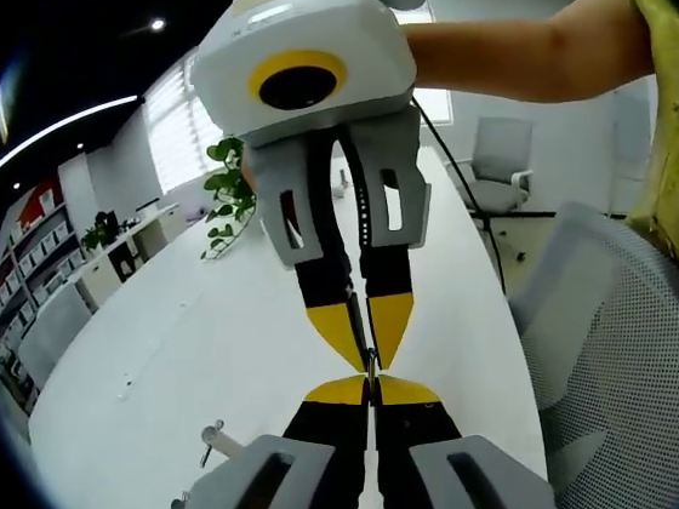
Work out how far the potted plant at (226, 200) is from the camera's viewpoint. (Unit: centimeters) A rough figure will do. 70
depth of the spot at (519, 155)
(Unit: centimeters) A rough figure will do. 128
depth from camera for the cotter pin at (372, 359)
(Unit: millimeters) 126
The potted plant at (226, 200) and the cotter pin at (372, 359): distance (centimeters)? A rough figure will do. 71
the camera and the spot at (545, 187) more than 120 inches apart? no
